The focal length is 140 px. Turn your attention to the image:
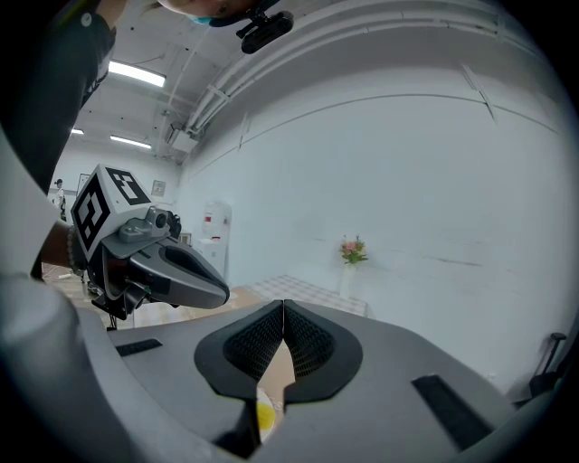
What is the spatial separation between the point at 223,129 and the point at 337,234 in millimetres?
2628

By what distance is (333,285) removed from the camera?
775 millimetres

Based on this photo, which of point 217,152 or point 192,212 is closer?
point 217,152

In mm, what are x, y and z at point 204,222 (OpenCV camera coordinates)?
(-948, -88, 1378)

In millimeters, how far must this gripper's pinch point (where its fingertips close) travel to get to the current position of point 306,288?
738

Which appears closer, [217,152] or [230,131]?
[230,131]

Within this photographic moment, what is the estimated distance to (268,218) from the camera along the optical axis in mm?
1128

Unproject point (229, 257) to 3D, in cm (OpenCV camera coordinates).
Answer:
(-67.3, 30.0, 145.3)

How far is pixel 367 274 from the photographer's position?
2.191ft

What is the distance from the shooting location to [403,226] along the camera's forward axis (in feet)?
1.897

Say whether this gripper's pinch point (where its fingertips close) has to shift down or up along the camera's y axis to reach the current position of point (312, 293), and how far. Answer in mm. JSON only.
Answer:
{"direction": "down", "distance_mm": 300}

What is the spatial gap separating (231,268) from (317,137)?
1502 mm

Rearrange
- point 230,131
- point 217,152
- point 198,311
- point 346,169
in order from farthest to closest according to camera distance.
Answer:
point 217,152 > point 230,131 > point 346,169 > point 198,311

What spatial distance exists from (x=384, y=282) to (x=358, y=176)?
614mm

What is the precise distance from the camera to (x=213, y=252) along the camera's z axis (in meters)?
1.363

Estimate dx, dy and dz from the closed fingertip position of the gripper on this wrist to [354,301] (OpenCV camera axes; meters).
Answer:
(0.363, 0.334, 0.547)

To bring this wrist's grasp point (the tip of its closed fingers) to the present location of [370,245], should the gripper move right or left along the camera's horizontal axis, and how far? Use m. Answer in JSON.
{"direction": "right", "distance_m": 0.449}

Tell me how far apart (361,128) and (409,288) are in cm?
98.8

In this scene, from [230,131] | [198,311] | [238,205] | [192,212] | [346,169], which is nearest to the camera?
[198,311]

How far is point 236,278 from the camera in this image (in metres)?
1.352

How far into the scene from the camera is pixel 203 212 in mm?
2046

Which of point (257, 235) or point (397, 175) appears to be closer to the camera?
point (397, 175)

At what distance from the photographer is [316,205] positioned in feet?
2.879

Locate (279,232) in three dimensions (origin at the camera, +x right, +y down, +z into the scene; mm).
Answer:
(-76, 16, 1048)

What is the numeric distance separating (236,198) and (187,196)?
237.7 centimetres

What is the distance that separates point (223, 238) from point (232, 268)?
0.358 m

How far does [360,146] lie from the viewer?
71.6cm
